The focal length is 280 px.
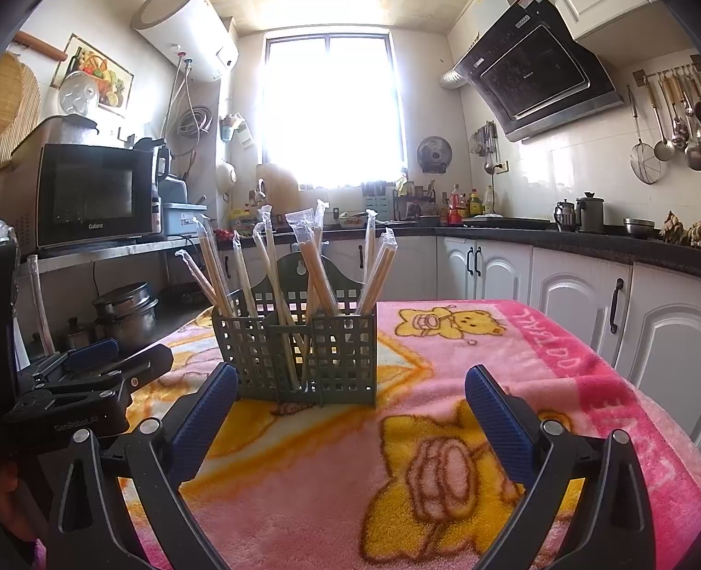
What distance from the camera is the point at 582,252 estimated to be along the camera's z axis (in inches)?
20.76

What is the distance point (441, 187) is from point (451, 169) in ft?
0.60

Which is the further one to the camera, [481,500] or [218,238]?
[218,238]

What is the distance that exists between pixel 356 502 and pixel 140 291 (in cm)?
94.0

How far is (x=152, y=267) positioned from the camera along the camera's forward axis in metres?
1.30

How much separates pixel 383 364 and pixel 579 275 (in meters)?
0.59

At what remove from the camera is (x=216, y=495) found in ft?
0.52

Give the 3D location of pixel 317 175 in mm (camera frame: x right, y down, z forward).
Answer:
(-249, -830, 2022)

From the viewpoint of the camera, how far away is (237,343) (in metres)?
0.28

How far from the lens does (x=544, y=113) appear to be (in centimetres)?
95.9

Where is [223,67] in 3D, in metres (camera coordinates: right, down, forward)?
(-0.861, -1.477, 1.339)

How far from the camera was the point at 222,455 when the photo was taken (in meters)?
0.20

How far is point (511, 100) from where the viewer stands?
1.11 meters

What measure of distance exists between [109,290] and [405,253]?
1.53 m

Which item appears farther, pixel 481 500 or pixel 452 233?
pixel 452 233

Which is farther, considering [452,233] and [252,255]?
[252,255]

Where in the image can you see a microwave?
(96, 193)

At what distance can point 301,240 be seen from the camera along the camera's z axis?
227mm
